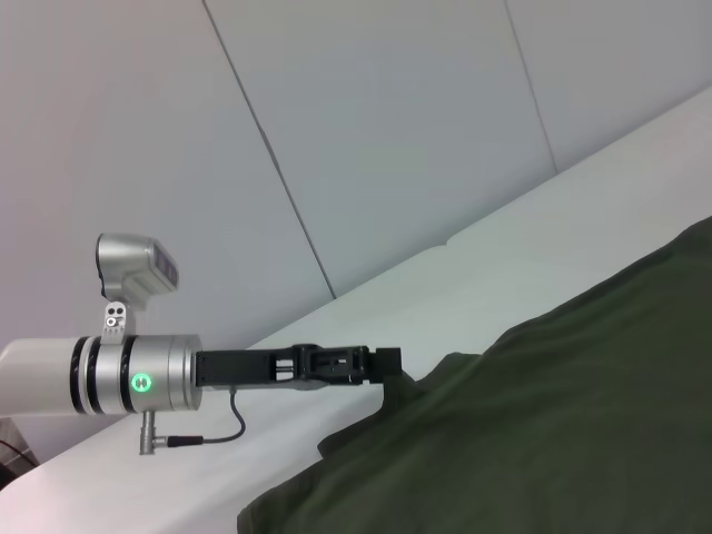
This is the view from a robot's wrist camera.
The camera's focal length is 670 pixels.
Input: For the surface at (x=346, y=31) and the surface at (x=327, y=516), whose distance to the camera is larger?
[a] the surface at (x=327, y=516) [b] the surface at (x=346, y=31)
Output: [b] the surface at (x=346, y=31)
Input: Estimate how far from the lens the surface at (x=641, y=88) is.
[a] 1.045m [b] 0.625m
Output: [a] 1.045m
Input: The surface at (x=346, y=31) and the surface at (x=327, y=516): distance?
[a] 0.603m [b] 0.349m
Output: [a] 0.603m
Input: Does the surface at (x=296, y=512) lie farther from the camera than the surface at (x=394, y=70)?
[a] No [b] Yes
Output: [a] No
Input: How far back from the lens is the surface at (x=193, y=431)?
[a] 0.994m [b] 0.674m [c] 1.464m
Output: [b] 0.674m
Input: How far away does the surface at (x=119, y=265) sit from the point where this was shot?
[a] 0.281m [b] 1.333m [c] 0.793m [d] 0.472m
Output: [d] 0.472m
